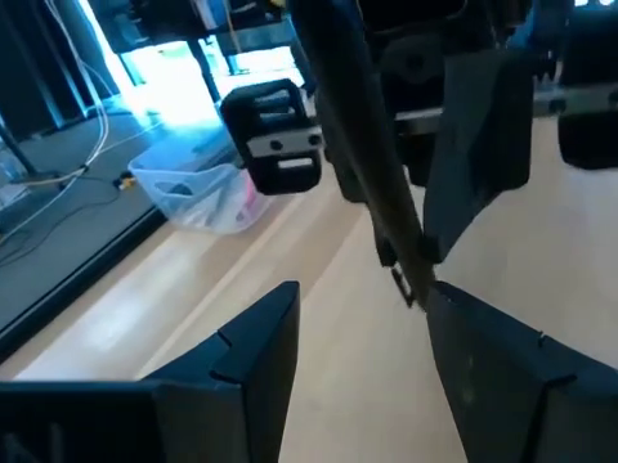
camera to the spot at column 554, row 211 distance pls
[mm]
351

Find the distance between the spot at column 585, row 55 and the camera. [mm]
148

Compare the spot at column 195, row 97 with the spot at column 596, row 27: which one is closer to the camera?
spot at column 596, row 27

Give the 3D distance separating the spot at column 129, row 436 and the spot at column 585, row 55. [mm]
182

